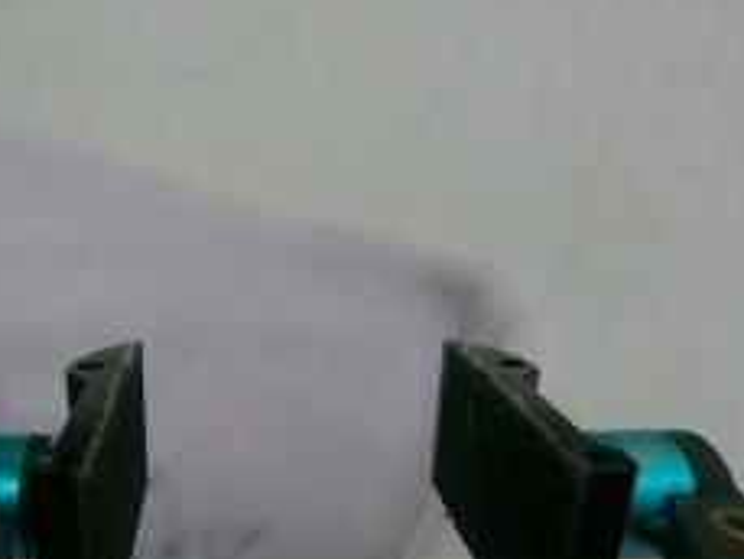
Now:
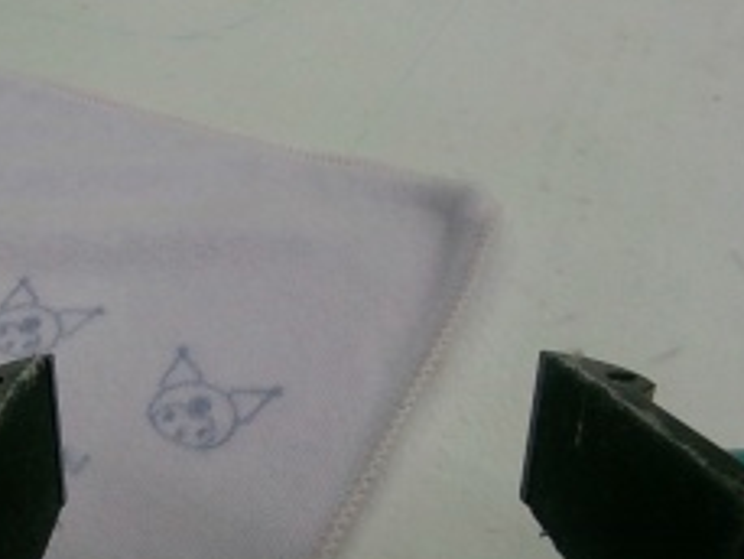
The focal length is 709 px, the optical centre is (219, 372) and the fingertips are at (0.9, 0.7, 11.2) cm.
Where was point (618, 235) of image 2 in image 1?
[660, 329]
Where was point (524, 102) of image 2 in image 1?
[554, 154]
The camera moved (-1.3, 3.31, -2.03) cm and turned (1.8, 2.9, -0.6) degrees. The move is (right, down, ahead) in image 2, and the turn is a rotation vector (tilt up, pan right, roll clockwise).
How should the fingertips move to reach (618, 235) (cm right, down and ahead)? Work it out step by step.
Same point in image 1: (660, 329)
Lens distortion: small
Corrected for the turn = (660, 329) rotated by (-1.8, -2.9, 0.6) degrees = (611, 357)
Parallax in y = 357 - 235 = 122 px
Pixels from centre = 357 - 372 = -15 px
Depth = (focal length * move down - pixels from centre * move ahead) / parallax = (709 * 3.31 - (-15) * (-2.03)) / 122 = (2346.79 - 30.45) / 122 = 2316.34 / 122 = 19.0 cm
Right of the camera = (x - centre x) * depth / focal length = (618 - 219) * 19.0 / 709 = 10.7 cm
Down from the camera = (y - centre y) * depth / focal length = (235 - 372) * 19.0 / 709 = -3.7 cm
Offset = (right, down, depth) - fingertips = (10.7, -3.7, 19.0) - (0.9, 0.7, 11.2) = (9.8, -4.4, 7.8) cm
Between the fingers? no
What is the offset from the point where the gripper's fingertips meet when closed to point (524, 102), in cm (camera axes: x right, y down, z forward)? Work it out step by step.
Same point in image 1: (554, 154)
Lens distortion: small
Corrected for the turn = (554, 154) rotated by (-1.8, -2.9, 0.6) degrees = (510, 186)
Parallax in y = 186 - 102 = 84 px
Pixels from centre = 186 - 372 = -186 px
Depth = (focal length * move down - pixels from centre * move ahead) / parallax = (709 * 3.31 - (-186) * (-2.03)) / 84 = (2346.79 - 377.58) / 84 = 1969.21 / 84 = 23.4 cm
Right of the camera = (x - centre x) * depth / focal length = (524 - 219) * 23.4 / 709 = 10.1 cm
Down from the camera = (y - centre y) * depth / focal length = (102 - 372) * 23.4 / 709 = -8.9 cm
Offset = (right, down, depth) - fingertips = (10.1, -8.9, 23.4) - (0.9, 0.7, 11.2) = (9.2, -9.6, 12.2) cm
Between the fingers? no
